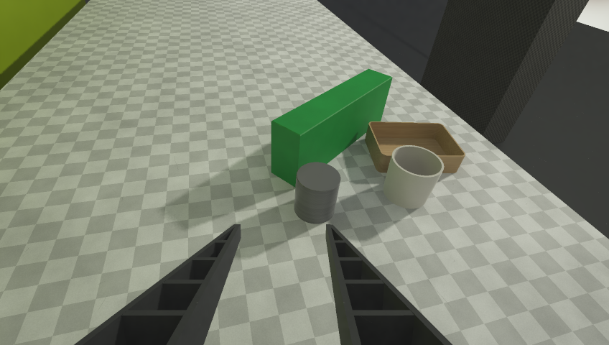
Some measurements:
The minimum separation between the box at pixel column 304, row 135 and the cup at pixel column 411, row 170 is 0.065 m.
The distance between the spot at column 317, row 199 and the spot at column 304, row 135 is 0.062 m.
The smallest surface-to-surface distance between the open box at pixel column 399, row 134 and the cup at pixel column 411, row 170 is 0.008 m.
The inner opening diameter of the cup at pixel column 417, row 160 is 0.046 m.
